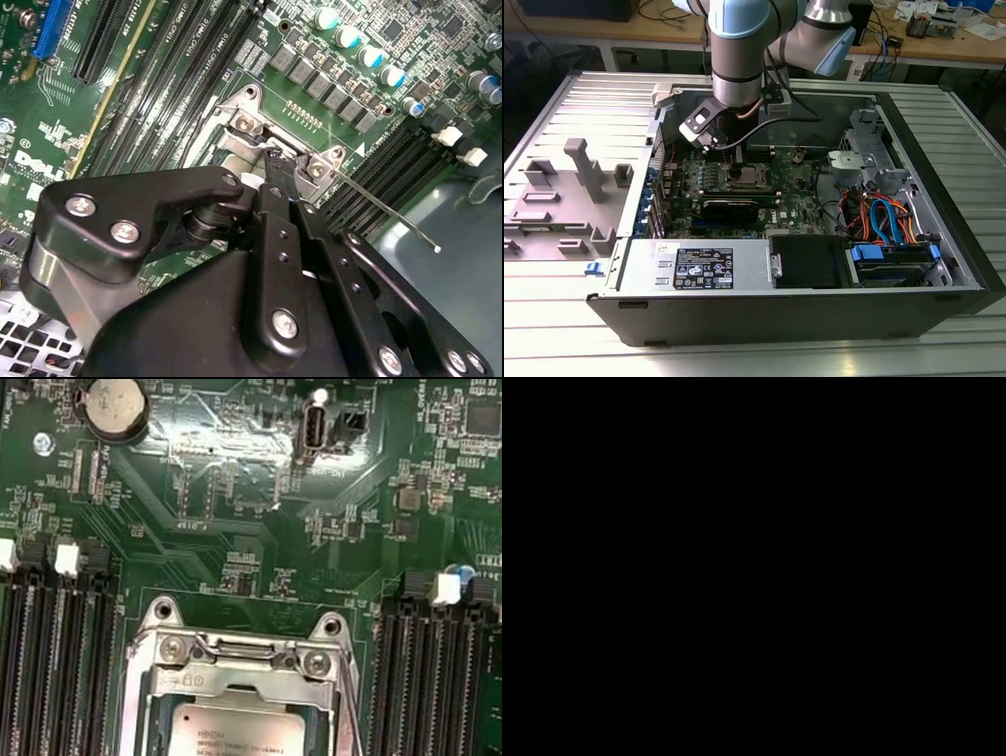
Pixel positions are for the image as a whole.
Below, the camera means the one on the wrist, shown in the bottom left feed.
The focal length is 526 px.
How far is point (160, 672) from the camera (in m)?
0.17
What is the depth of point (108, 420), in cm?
17.0
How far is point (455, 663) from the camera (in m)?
0.17
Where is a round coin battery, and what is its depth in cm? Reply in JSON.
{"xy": [113, 407], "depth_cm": 17.0}
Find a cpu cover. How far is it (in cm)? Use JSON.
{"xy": [234, 672], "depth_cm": 16.6}
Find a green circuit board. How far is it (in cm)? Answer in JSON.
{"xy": [234, 512], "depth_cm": 17.4}
